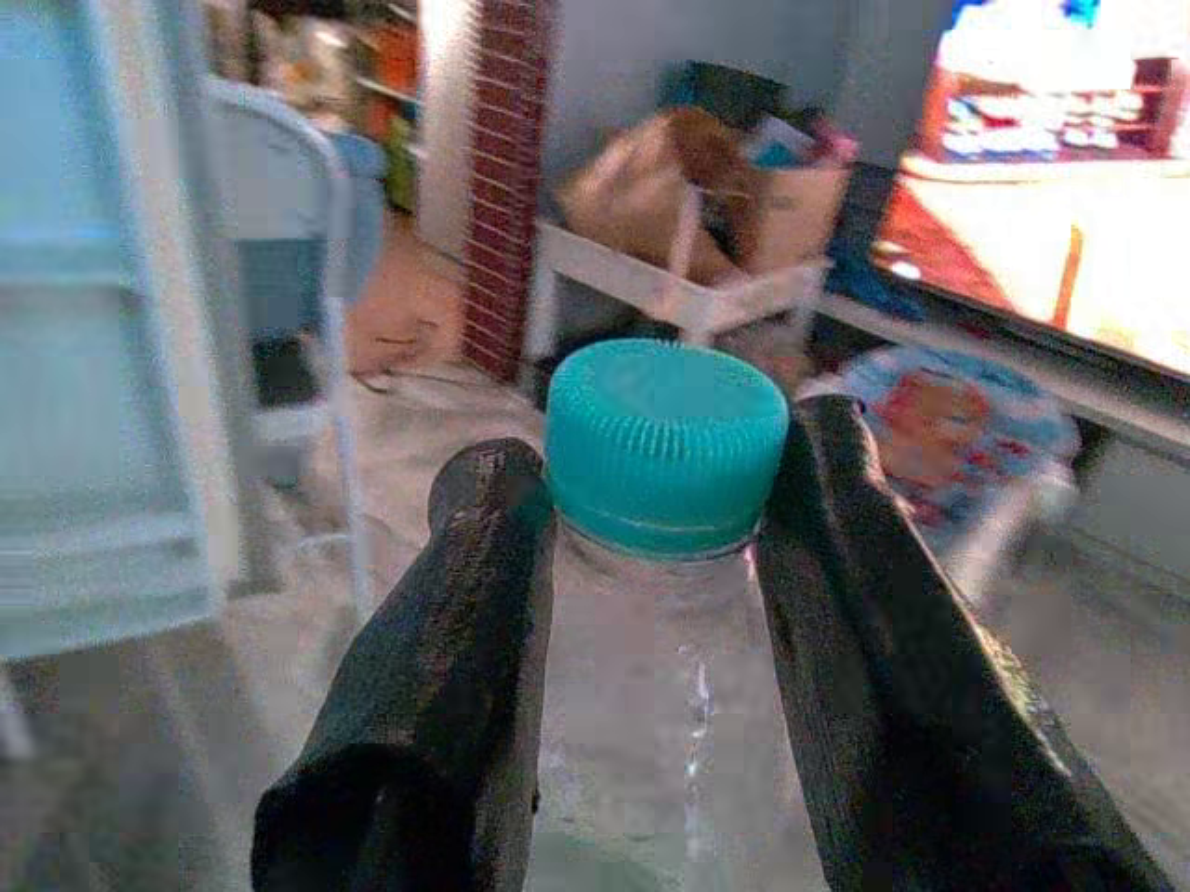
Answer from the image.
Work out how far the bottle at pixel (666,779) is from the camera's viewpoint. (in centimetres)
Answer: approximately 10.9 cm
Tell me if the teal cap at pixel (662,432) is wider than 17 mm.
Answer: yes
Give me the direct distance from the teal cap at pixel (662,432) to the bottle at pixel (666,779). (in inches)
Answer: approximately 2.3 in
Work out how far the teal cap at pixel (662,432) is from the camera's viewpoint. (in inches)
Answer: approximately 3.2 in
